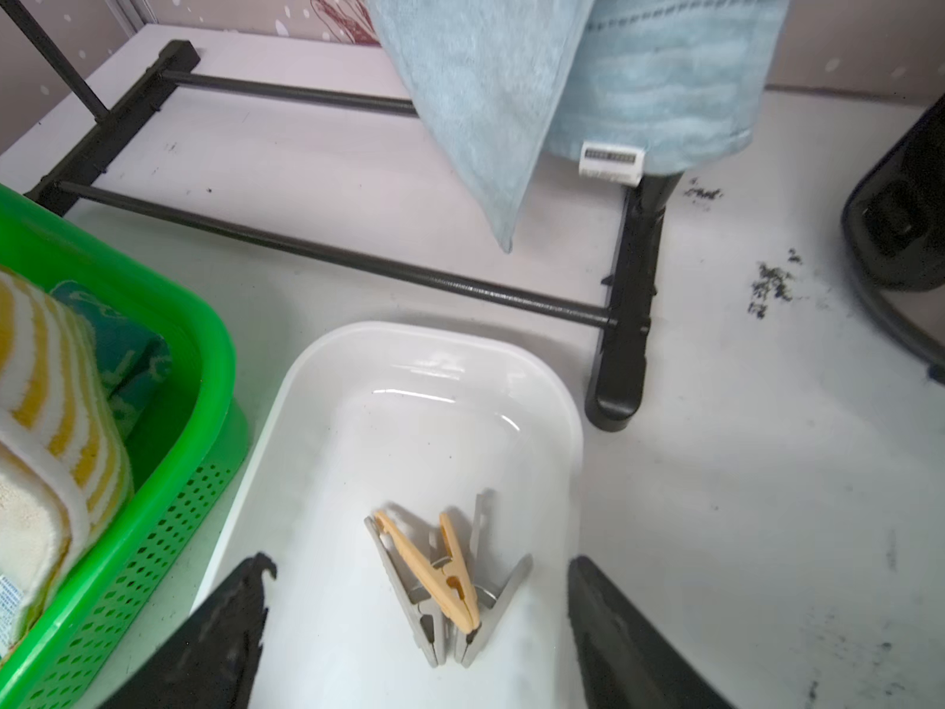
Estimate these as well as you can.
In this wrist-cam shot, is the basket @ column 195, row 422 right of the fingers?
nope

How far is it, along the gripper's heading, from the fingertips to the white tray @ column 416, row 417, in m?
approximately 0.163 m

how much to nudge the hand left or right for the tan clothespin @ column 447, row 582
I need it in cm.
1.6 cm to the right

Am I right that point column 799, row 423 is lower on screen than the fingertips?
nope

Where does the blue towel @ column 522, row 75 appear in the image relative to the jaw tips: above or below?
above

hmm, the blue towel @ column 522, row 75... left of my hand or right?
right

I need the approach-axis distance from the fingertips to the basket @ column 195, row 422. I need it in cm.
approximately 9.1 cm

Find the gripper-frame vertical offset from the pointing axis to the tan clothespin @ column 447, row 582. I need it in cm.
10.9 cm down

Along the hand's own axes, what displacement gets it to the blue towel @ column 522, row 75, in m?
0.048 m to the right / 0.112 m up / 0.154 m forward

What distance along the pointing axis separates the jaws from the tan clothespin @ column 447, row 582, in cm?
approximately 7.5 cm

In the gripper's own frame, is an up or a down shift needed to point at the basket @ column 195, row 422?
down

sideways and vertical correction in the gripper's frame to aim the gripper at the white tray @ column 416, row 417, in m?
0.001 m to the left / 0.072 m down

